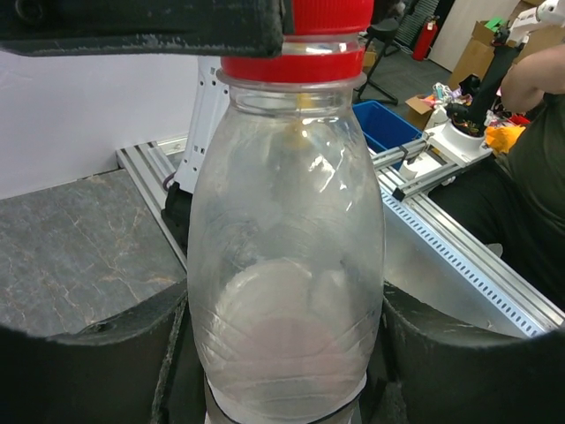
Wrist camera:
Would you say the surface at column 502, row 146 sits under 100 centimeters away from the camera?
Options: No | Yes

No

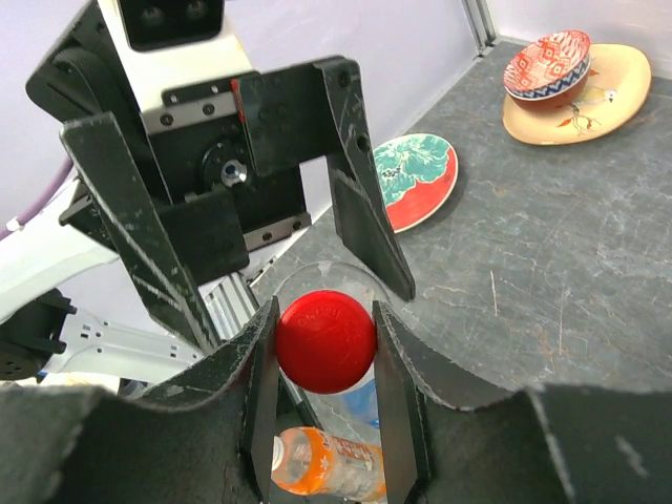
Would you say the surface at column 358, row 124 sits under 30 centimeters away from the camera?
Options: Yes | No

Yes

